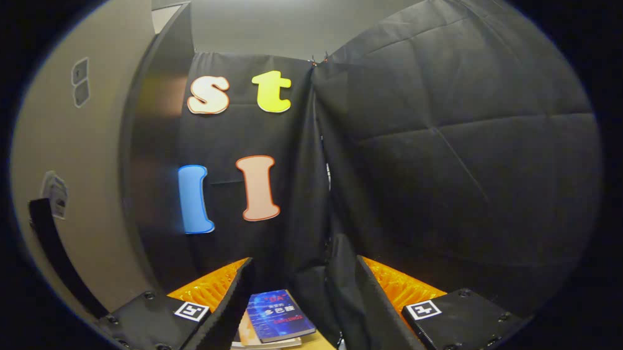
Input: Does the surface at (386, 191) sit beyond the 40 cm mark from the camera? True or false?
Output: True.
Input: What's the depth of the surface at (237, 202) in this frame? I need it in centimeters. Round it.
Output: 80 cm.
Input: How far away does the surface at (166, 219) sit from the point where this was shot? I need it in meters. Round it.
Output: 0.36 m.
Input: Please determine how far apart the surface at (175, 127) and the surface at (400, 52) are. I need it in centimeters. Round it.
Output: 74 cm.
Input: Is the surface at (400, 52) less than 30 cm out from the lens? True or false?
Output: False.
